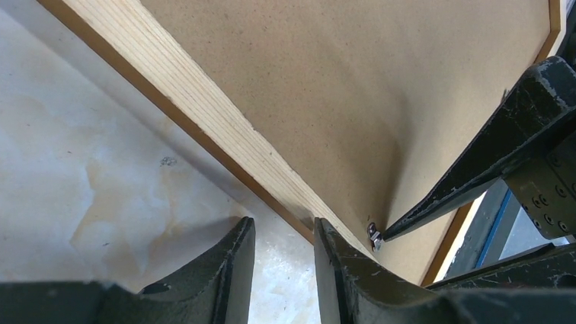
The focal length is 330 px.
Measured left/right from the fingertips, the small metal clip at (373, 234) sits 6 cm to the right.
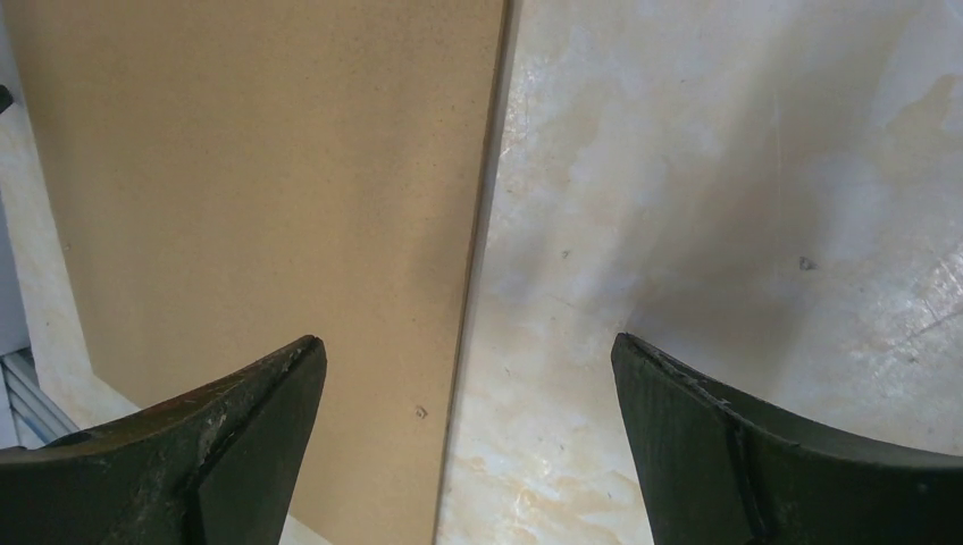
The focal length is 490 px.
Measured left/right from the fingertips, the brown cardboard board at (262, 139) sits 9 cm to the left.
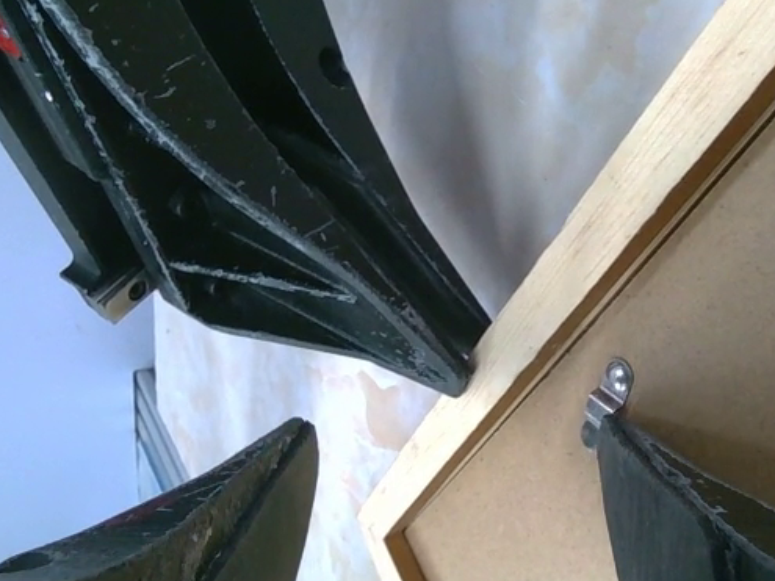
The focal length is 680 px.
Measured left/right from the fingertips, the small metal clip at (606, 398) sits 3 cm to the right.
